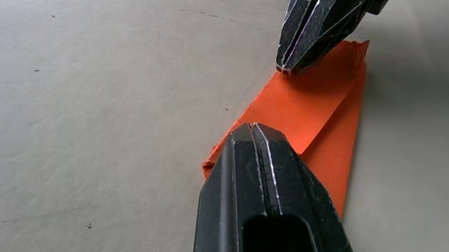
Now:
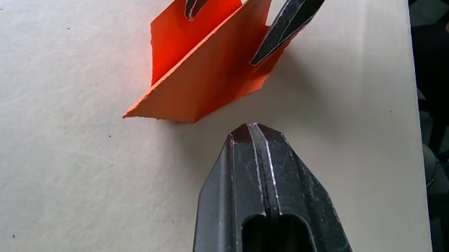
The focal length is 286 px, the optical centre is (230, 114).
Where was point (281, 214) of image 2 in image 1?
on the gripper
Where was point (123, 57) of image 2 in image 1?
[114, 98]
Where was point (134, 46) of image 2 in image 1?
[129, 82]
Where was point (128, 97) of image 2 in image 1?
[120, 156]
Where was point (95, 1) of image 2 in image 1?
[78, 31]
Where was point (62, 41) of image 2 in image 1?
[28, 86]
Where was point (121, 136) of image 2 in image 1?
[108, 224]
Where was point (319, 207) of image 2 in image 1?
on the gripper
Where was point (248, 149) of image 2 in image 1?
on the gripper
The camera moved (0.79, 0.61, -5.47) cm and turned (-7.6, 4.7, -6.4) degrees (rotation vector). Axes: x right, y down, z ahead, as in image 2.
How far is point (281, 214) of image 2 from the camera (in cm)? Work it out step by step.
Same point in image 1: it moves with the camera, so can't triangulate
Depth ≈ 5.9 cm
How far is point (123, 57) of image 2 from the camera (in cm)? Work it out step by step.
Same point in image 1: (114, 98)
Lens distortion: small
Without the rotation = (114, 98) rotated by (7.6, -4.7, 6.4) degrees = (88, 43)
Disparity in x = 88 − 123 = -35 px
Pixels from centre = 88 − 230 = -142 px
Depth = (focal length × move right − pixels from centre × move ahead) / disparity = (286 × 0.79 − (-142) × (-5.47)) / (-35) = (225.94 − 776.74) / (-35) = -550.8 / (-35) = 15.7 cm
